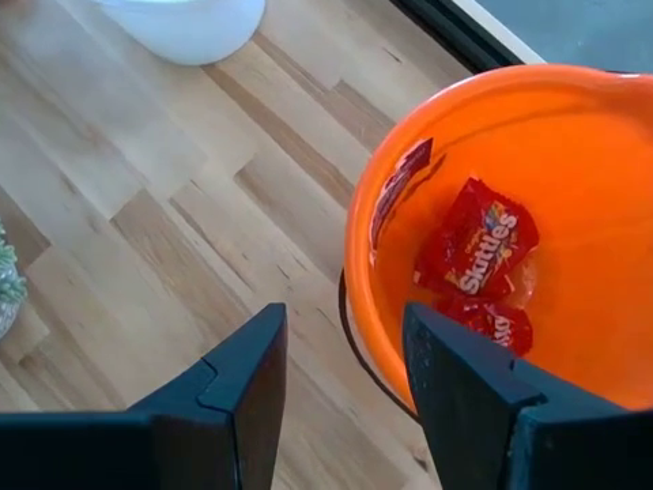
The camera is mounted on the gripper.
Ignoring left-right and up-down, how far ahead of the fingers along the gripper's pointing direction is the orange bucket near 546,232 in m? Digits only.
0.178

Estimate how far the orange bucket near 546,232 sits to the left or right of the gripper tips. Measure in m. Digits only. Use signs: + is left.
-0.144

